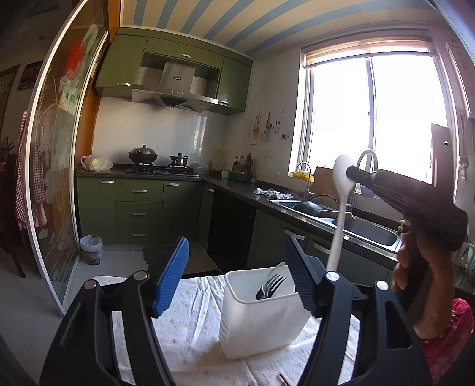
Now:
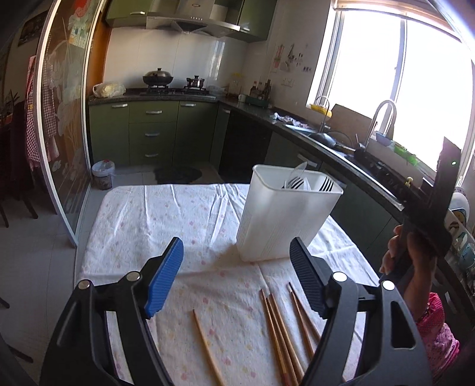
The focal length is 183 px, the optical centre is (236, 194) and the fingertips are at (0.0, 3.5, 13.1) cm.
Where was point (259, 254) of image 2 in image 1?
[244, 351]
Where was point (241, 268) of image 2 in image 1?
[226, 367]
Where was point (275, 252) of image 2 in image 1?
[261, 347]
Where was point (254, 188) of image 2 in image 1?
[227, 300]
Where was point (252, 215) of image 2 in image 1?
[229, 324]
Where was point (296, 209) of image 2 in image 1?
[274, 314]
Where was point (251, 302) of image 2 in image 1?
out of view
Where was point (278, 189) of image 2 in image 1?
[250, 302]
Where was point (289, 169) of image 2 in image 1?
[268, 268]
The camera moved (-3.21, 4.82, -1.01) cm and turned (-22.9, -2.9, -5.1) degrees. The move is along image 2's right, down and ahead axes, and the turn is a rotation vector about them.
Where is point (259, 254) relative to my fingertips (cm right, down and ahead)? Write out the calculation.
Same point in image 1: (244, 351)
Lens distortion: too large to triangulate
Depth: about 29.5 cm
Right of the camera: about 3.9 cm
Down from the camera: about 10.0 cm
From the fingertips = (right, down, depth) - fingertips = (3.9, 10.0, 29.5) - (0.0, 3.5, 13.1) = (3.9, 6.5, 16.4) cm
Between the fingers? no
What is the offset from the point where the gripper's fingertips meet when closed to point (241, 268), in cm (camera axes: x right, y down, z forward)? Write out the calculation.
Same point in image 1: (226, 367)
Lens distortion: too large to triangulate
Depth: about 29.3 cm
Right of the camera: about 1.0 cm
Down from the camera: about 12.6 cm
From the fingertips = (right, down, depth) - fingertips = (1.0, 12.6, 29.3) - (0.0, 3.5, 13.1) = (1.0, 9.1, 16.2) cm
Between the fingers? no
